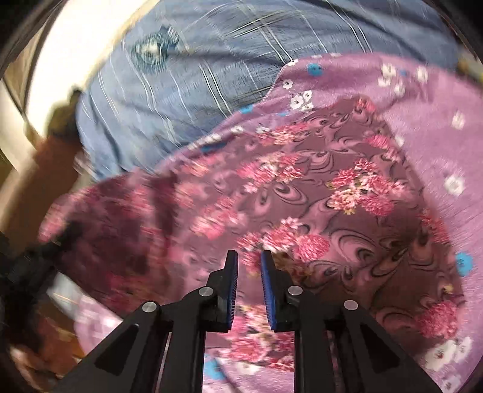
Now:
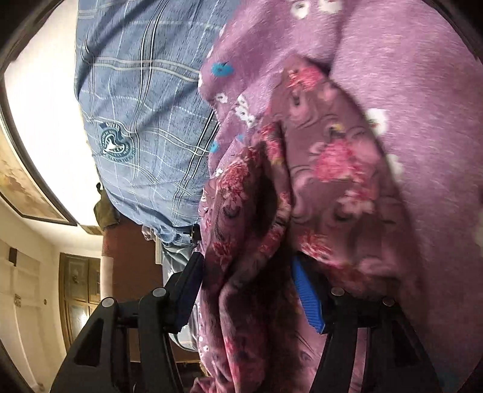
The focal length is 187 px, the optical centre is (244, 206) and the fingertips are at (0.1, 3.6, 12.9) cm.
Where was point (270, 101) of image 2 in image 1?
[334, 104]
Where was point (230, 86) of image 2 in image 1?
[302, 82]
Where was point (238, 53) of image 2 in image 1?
[333, 70]
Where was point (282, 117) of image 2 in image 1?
[344, 113]
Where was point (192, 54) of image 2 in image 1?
[294, 47]
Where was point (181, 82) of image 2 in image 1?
[273, 53]
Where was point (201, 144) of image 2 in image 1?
[230, 103]
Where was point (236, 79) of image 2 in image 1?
[311, 82]
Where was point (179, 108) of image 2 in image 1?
[245, 67]
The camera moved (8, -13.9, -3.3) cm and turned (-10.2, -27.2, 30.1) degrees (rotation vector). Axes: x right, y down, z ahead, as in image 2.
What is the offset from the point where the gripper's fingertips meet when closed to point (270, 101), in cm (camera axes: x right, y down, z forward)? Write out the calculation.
Same point in image 1: (334, 104)
Lens distortion: too large to triangulate
Depth ≈ 15.0 cm
Right of the camera ≈ 2.3 cm
Down from the camera ≈ -9.6 cm
Offset = (right, down, depth) - fingertips = (2.3, -9.6, 15.0) - (0.1, 3.6, 12.9) = (2.2, -13.2, 2.1) cm
Would the fingertips close on that exact spot? no
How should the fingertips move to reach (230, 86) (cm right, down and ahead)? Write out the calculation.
Same point in image 1: (302, 82)
Lens distortion: too large to triangulate
Depth ≈ 19.1 cm
Right of the camera ≈ -1.6 cm
Down from the camera ≈ -14.4 cm
Offset = (right, down, depth) - fingertips = (-1.6, -14.4, 19.1) - (0.1, 3.6, 12.9) = (-1.7, -18.0, 6.2) cm
Would the fingertips close on that exact spot? no
